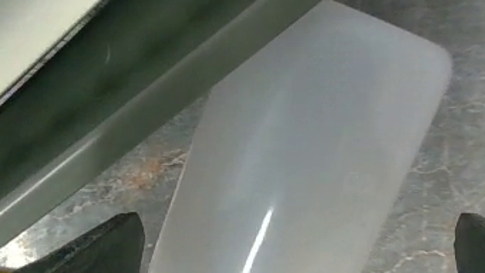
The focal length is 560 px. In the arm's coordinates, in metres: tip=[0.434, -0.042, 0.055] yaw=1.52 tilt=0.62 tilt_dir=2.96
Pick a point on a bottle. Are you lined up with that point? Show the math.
Bottle: pixel (309, 135)
Spot straight below the gripper: (297, 228)
Error right in the image ≈ 0.002 m
Error up in the image ≈ 0.027 m
Image right, in the arm's axes = (cos(yaw), sin(yaw)) = (cos(1.52), sin(1.52)) = (0.051, 0.999)
Image up, in the arm's axes = (-sin(yaw), cos(yaw)) = (-0.999, 0.051)
Move = error right × image right + error up × image up = 0.002 × (0.051, 0.999) + 0.027 × (-0.999, 0.051) = (-0.027, 0.003) m
Target = tip + move = (0.434, -0.042) + (-0.027, 0.003) = (0.407, -0.039) m
Distance to move = √((-0.027)² + 0.003²) = 0.027 m
Lined up (within 0.02 m)? 0.027 ≥ 0.02, so no
